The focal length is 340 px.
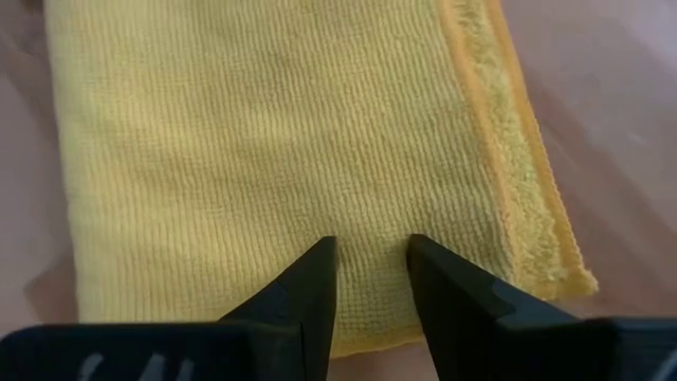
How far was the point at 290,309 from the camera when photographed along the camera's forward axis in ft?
0.201

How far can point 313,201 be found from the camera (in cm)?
11.3

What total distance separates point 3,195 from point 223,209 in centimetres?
8.9

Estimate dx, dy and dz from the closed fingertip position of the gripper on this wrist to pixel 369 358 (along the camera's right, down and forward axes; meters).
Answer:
(-0.001, 0.035, 0.001)

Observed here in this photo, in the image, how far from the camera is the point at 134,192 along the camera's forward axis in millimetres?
117

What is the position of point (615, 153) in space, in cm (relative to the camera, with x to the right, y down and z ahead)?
(9.1, -1.3, 11.2)

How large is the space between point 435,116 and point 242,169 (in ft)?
0.222

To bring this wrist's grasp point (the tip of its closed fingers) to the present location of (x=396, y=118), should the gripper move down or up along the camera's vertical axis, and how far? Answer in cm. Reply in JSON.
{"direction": "up", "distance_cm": 4.4}

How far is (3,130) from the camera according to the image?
13.1cm

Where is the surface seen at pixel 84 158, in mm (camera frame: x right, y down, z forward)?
(-90, -12, 120)

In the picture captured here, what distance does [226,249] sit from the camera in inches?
4.44

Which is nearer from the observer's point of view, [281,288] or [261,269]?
[281,288]

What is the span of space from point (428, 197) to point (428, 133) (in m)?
0.021

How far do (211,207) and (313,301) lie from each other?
66 mm

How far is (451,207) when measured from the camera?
10.9 cm

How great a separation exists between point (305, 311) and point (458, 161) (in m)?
0.075

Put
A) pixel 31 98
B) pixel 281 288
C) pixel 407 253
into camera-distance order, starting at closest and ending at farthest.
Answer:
1. pixel 281 288
2. pixel 407 253
3. pixel 31 98

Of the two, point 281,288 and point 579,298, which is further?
point 579,298

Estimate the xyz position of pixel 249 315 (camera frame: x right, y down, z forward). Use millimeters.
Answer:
(-16, 21, 59)

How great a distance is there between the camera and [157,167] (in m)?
0.118

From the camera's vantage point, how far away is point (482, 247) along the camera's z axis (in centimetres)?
10.6

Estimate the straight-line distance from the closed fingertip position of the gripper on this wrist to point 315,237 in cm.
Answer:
1.9

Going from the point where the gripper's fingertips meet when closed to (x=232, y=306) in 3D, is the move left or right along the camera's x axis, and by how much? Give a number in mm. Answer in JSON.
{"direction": "left", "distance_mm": 45}

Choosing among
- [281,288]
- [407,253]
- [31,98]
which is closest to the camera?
[281,288]

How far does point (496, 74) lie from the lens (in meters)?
0.117

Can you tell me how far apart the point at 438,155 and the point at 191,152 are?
0.084 meters

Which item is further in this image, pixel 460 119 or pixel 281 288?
pixel 460 119
